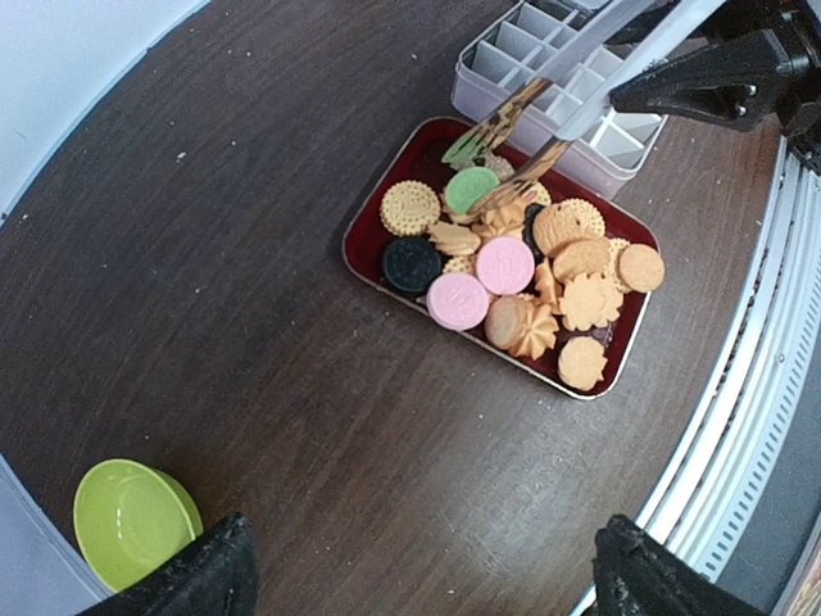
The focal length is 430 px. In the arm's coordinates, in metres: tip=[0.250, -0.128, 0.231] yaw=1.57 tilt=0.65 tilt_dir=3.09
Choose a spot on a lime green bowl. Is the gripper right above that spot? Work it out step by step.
Lime green bowl: at (135, 516)
Spot straight below the gripper: (415, 459)
Error right in the picture ≈ -0.227 m
Error up in the picture ≈ -0.062 m
Picture right, in the arm's axes = (cos(yaw), sin(yaw)) = (cos(1.57), sin(1.57)) = (0.001, 1.000)
Picture up, in the arm's axes = (-sin(yaw), cos(yaw)) = (-1.000, 0.001)
Move = error right * picture right + error up * picture up = -0.227 * (0.001, 1.000) + (-0.062) * (-1.000, 0.001) = (0.062, -0.227) m
Target = tip + move = (0.250, -0.128) + (0.062, -0.227) = (0.312, -0.355) m
Length of the move = sqrt(0.062^2 + (-0.227)^2) = 0.235 m
Lined up (within 0.02 m)? 0.235 >= 0.02, so no
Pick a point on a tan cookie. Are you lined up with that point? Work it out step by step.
Tan cookie: at (583, 359)
Spot straight below the gripper: (415, 459)
Error right in the picture ≈ 0.128 m
Error up in the picture ≈ 0.072 m
Picture right, in the arm's axes = (cos(yaw), sin(yaw)) = (cos(1.57), sin(1.57)) = (0.001, 1.000)
Picture up, in the arm's axes = (-sin(yaw), cos(yaw)) = (-1.000, 0.001)
Move = error right * picture right + error up * picture up = 0.128 * (0.001, 1.000) + 0.072 * (-1.000, 0.001) = (-0.072, 0.128) m
Target = tip + move = (0.250, -0.128) + (-0.072, 0.128) = (0.178, 0.000) m
Length of the move = sqrt((-0.072)^2 + 0.128^2) = 0.147 m
Lined up (within 0.02 m)? 0.147 >= 0.02, so no
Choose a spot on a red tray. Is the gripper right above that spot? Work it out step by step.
Red tray: at (366, 240)
Spot straight below the gripper: (415, 459)
Error right in the picture ≈ -0.039 m
Error up in the picture ≈ 0.168 m
Picture right, in the arm's axes = (cos(yaw), sin(yaw)) = (cos(1.57), sin(1.57)) = (0.001, 1.000)
Picture up, in the arm's axes = (-sin(yaw), cos(yaw)) = (-1.000, 0.001)
Move = error right * picture right + error up * picture up = -0.039 * (0.001, 1.000) + 0.168 * (-1.000, 0.001) = (-0.168, -0.039) m
Target = tip + move = (0.250, -0.128) + (-0.168, -0.039) = (0.082, -0.167) m
Length of the move = sqrt((-0.168)^2 + (-0.039)^2) = 0.172 m
Lined up (within 0.02 m)? 0.172 >= 0.02, so no
